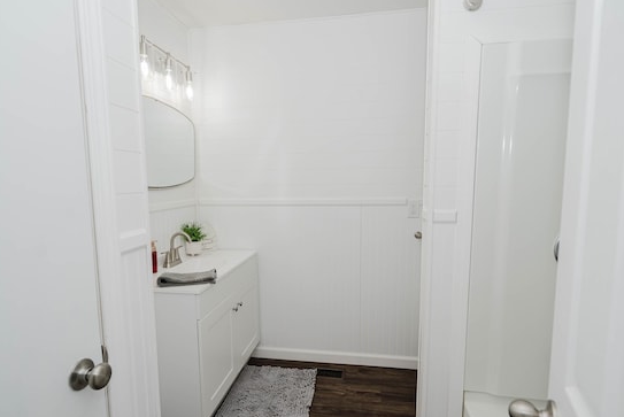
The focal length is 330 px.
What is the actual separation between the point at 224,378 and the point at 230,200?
1.28 meters

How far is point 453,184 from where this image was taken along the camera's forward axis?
1.45m

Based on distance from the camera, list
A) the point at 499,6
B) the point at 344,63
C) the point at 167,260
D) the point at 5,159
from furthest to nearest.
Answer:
the point at 344,63, the point at 167,260, the point at 499,6, the point at 5,159

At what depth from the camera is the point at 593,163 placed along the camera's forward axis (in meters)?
0.49

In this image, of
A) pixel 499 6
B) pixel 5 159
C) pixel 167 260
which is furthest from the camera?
pixel 167 260

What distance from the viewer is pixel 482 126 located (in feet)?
4.70

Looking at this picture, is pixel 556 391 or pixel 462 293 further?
pixel 462 293

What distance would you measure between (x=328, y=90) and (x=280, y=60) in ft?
1.41

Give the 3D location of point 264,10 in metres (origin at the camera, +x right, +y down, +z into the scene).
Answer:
(-0.33, -1.39, 2.34)

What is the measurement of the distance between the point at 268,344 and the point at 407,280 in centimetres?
124

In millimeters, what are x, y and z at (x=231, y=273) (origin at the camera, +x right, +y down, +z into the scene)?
(-521, 424, 2111)

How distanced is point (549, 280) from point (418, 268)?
1.02 meters

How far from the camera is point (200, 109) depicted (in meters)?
2.61

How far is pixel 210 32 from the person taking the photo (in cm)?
256

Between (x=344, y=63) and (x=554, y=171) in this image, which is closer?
(x=554, y=171)

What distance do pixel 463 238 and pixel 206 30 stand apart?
7.83ft

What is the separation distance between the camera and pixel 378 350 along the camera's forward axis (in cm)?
255

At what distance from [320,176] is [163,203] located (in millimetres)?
1130

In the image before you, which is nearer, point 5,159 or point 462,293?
point 5,159

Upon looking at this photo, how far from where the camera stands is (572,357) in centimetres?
53

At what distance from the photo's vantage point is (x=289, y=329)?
8.69ft

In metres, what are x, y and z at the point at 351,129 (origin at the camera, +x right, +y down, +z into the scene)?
(0.29, -0.59, 2.48)

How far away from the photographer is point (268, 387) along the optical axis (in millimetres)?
2247
